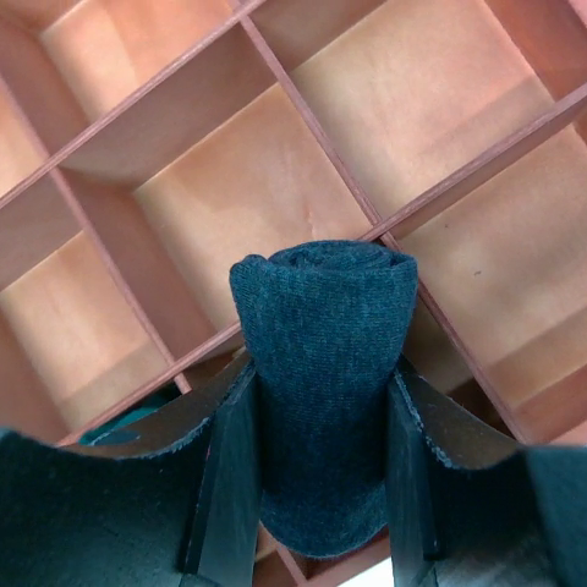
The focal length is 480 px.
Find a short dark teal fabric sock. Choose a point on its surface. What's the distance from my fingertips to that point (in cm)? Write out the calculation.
Where the fingertips would meet: pixel (328, 353), depth ≈ 14.9 cm
Short dark teal fabric sock: pixel (327, 306), depth ≈ 10.3 cm
Forward = object depth - fingertip depth = 10.3 - 14.9 = -4.6 cm
Right of the fingertips ≈ 0.1 cm
Down from the fingertips ≈ -1.6 cm
Straight-line distance = √(forward² + right² + down²) = √((-4.6)² + 0.1² + (-1.6)²) = 4.9 cm
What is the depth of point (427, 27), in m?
0.19
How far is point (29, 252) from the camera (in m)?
0.20
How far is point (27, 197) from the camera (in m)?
0.17
